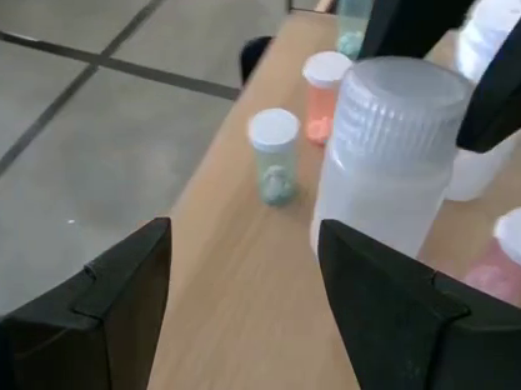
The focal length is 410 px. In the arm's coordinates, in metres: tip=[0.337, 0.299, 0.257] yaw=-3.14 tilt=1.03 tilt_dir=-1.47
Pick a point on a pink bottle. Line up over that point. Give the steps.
Pink bottle: pixel (326, 66)
Going straight down, the gripper lands at: (278, 356)
Gap right in the image ≈ 0.044 m
Gap up in the image ≈ 0.142 m
Image right, in the arm's axes = (cos(yaw), sin(yaw)) = (cos(-3.14), sin(-3.14)) = (-1.000, -0.002)
Image up, in the arm's axes = (-sin(yaw), cos(yaw)) = (0.002, -1.000)
Move = gap right × image right + gap up × image up = 0.044 × (-1.000, -0.002) + 0.142 × (0.002, -1.000) = (-0.044, -0.142) m
Target = tip + move = (0.337, 0.299) + (-0.044, -0.142) = (0.293, 0.157) m
Distance to move = √((-0.044)² + (-0.142)²) = 0.149 m
Lined up before moving (within 0.02 m)? 0.149 ≥ 0.02, so no
